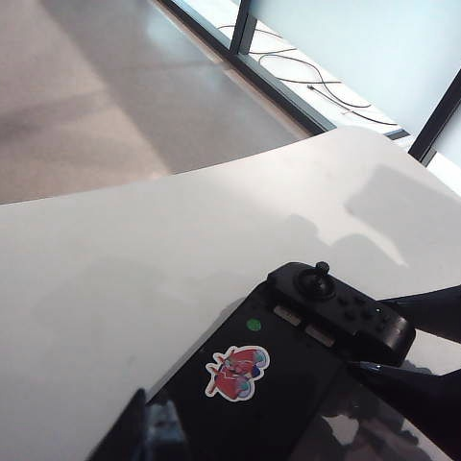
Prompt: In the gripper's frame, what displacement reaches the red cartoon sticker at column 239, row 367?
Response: Right: 3.8 cm, then down: 12.9 cm, then forward: 13.5 cm.

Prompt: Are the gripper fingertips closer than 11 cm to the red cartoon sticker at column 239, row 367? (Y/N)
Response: N.

